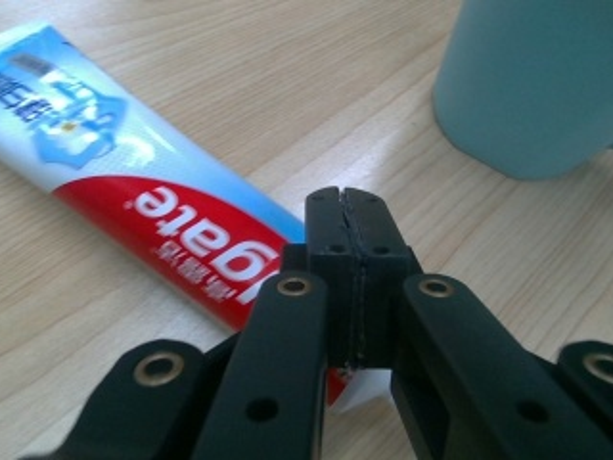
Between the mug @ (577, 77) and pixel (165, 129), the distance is 129 mm.
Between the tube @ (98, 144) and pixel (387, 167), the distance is 105 mm.
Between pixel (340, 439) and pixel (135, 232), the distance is 88 mm.
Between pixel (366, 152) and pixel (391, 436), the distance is 105 mm.
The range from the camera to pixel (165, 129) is 140 mm.
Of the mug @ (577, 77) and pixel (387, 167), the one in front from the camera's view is the mug @ (577, 77).
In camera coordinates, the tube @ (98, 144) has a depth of 130 mm.
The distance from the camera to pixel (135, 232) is 125 mm.
